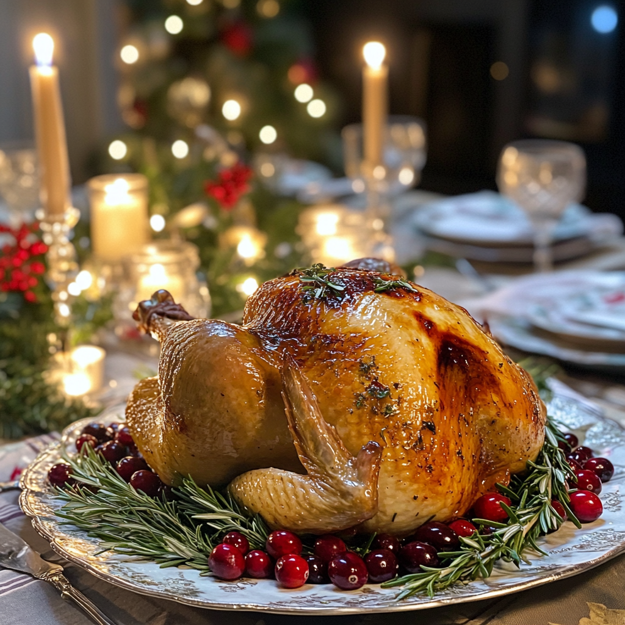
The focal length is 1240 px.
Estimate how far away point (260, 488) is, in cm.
90.7
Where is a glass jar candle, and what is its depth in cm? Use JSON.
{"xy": [118, 215], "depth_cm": 149.6}
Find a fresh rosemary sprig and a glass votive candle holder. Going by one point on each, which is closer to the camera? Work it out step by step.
Fresh rosemary sprig: pixel (152, 516), depth ≈ 93.0 cm
Glass votive candle holder: pixel (167, 276), depth ≈ 131.5 cm
Depths: 93.0 < 131.5
Answer: fresh rosemary sprig
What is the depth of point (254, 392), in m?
0.919
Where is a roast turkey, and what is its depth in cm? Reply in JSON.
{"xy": [335, 404], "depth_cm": 90.9}
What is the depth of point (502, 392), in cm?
93.4
